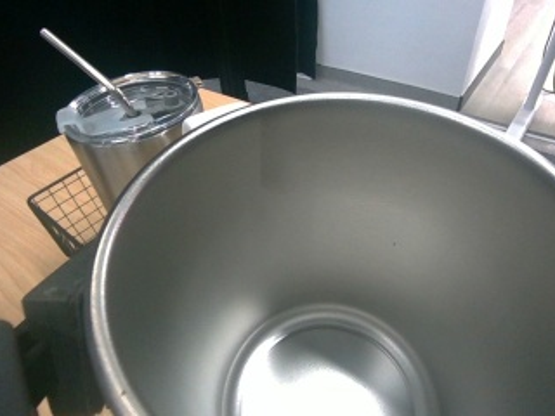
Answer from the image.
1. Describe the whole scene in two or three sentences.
A large, shiny metal container fills most of the view, seen from above so that its inside and round base are visible. Behind it on the left, a metal tumbler with a clear lid and a straw is near a dark wire basket and a light wood surface. The background has dark areas, a pale wall and some light flooring.
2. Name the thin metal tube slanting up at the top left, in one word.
Straw
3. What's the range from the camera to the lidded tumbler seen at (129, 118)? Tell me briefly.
Roughly 236 millimetres.
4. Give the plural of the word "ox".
Oxen
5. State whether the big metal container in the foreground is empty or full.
It looks empty
